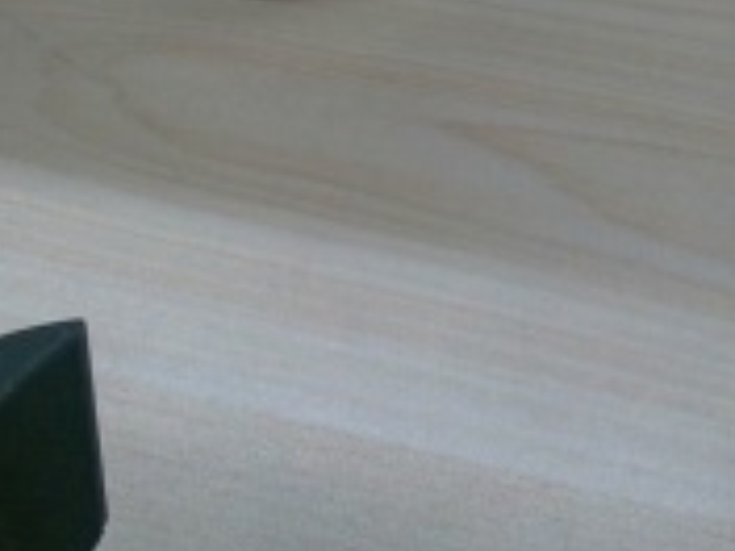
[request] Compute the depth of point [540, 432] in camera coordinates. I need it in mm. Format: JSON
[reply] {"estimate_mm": 174}
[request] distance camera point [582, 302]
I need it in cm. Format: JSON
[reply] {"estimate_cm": 19.3}
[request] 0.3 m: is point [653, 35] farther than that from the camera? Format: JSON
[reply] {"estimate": false}
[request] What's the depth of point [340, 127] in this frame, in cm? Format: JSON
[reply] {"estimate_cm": 23.0}
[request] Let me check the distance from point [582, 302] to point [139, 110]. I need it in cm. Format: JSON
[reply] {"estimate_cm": 12.2}
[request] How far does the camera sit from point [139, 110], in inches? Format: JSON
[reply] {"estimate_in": 9.3}
